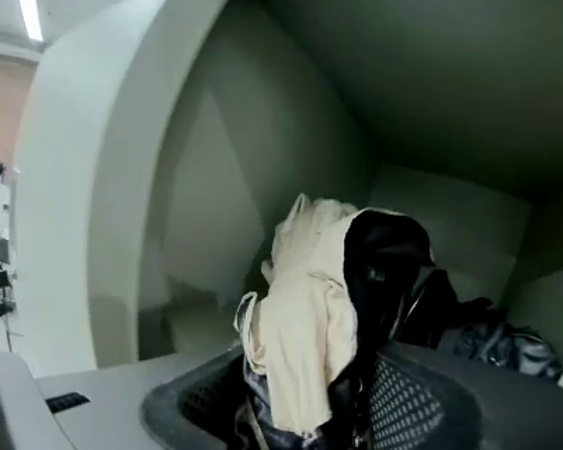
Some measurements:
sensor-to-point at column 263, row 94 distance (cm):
13
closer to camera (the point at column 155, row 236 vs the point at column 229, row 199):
point at column 155, row 236
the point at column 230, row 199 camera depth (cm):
14
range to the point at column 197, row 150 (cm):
11
